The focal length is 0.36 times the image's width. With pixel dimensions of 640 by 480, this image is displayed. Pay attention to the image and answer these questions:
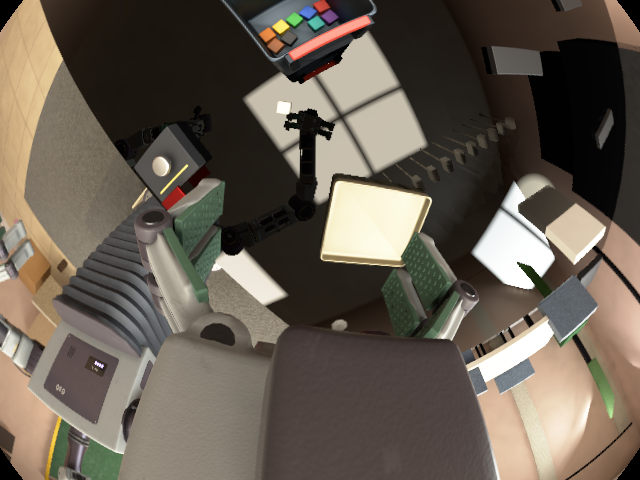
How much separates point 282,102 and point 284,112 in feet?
0.056

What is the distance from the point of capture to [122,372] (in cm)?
33.3

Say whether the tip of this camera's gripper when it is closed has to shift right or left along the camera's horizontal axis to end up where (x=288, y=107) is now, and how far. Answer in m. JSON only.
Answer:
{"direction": "left", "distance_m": 0.046}

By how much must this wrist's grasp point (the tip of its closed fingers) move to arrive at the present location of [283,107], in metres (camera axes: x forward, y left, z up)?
(0.182, 0.054, 0.210)

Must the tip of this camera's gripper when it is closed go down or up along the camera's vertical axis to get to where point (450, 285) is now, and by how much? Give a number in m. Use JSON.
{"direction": "down", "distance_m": 0.020}

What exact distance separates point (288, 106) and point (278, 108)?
1.6cm

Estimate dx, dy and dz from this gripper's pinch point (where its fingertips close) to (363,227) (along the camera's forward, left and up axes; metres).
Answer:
(0.335, -0.094, 0.027)

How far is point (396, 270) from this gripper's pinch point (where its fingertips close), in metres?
0.058

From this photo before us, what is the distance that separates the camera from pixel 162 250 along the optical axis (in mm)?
64

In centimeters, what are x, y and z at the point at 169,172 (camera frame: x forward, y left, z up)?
(34.7, 27.6, 12.4)

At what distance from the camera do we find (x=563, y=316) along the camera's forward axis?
90.2 cm

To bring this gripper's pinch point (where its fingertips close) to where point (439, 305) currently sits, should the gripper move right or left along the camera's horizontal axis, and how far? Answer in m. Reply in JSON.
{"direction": "right", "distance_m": 0.063}

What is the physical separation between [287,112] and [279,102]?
0.070ft

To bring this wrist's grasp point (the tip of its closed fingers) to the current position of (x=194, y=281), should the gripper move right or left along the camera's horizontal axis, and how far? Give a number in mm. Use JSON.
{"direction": "left", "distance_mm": 31}

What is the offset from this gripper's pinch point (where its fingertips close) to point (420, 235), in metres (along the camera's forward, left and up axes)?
(-0.009, -0.063, 0.004)

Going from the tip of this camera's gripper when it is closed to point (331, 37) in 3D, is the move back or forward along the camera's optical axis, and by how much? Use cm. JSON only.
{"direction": "forward", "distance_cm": 2.5}

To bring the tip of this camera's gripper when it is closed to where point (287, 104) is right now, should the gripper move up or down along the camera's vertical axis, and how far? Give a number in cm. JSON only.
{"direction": "up", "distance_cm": 21.4}

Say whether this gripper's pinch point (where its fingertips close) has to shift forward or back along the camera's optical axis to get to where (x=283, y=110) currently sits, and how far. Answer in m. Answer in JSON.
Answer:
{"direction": "forward", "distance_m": 0.185}

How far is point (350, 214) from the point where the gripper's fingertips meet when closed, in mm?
327

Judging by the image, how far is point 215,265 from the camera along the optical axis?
1.137 metres
